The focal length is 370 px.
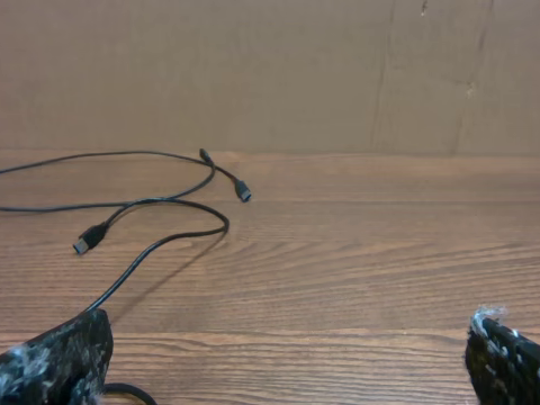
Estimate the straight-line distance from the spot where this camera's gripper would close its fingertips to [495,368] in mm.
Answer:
49

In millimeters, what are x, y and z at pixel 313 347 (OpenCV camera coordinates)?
(34, 113, 284)

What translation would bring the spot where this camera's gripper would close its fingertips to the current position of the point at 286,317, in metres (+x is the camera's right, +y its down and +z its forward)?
(0.009, 0.064, 0.215)

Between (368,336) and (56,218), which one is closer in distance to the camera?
(368,336)

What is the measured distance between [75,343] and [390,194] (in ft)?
1.515

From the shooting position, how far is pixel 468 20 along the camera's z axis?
51.4 centimetres

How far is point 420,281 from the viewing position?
34.4 centimetres

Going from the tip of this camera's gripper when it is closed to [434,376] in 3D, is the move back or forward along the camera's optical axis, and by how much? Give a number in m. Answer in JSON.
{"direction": "forward", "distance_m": 0.164}

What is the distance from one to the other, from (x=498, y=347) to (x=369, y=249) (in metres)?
0.316

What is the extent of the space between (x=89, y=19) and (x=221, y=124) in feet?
0.754

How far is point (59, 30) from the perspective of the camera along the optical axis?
0.537 metres

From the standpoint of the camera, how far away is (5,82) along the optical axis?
57.5 centimetres

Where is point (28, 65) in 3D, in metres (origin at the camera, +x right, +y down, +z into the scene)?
(-0.356, -0.203, 0.562)

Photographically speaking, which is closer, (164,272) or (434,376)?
(434,376)

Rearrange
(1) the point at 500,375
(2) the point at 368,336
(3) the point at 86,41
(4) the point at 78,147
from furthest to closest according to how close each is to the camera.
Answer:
(4) the point at 78,147, (3) the point at 86,41, (2) the point at 368,336, (1) the point at 500,375

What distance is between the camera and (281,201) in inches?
18.71

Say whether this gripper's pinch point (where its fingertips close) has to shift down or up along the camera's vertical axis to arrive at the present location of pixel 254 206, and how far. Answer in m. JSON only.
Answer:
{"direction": "up", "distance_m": 0.029}

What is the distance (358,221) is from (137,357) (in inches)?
10.85

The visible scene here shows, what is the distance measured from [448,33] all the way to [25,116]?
666mm

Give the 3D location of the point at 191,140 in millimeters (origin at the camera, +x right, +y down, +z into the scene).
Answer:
(-128, -103, 614)

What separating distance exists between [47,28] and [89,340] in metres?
0.593

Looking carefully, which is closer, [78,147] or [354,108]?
[354,108]

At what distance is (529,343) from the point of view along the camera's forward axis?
2.85 inches

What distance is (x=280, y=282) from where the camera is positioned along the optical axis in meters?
0.346

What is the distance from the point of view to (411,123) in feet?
1.938

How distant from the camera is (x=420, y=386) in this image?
253mm

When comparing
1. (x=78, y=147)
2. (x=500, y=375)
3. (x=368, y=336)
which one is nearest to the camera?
(x=500, y=375)
